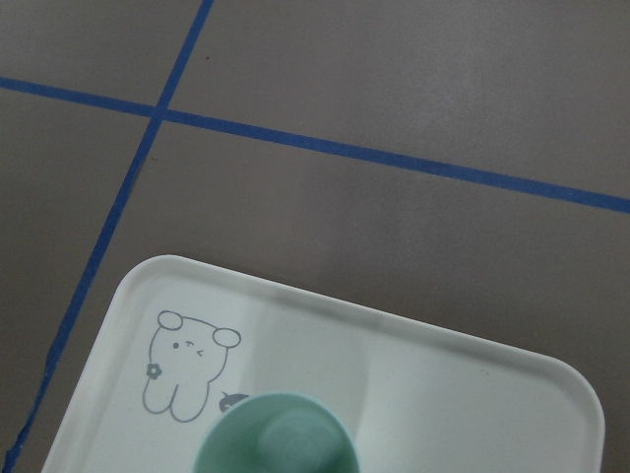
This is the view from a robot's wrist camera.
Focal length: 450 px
**Question:** Pixel (476, 87) — depth? Measure in inches.
**Answer:** 14.3 in

**Question:** Could you figure out which of pixel (432, 129) and pixel (144, 370) is farther away?
**Answer:** pixel (432, 129)

**Question:** Say whether pixel (199, 192) is located less than 8 in from the camera that shot this.
**Answer:** no

**Question:** What is the distance between the camera and the tray at (443, 374)? Measure in inches.
**Answer:** 12.1 in

**Question:** Now determine: pixel (117, 104) or pixel (184, 406), which is farther from the camera?
**Answer:** pixel (117, 104)

**Question:** I'd like the distance from the camera to pixel (419, 155). Measure in inches.
**Answer:** 13.8 in

**Question:** Estimate the true distance between pixel (144, 370) and the tray at (443, 374). Measure in inches.
**Answer:** 8.0 in

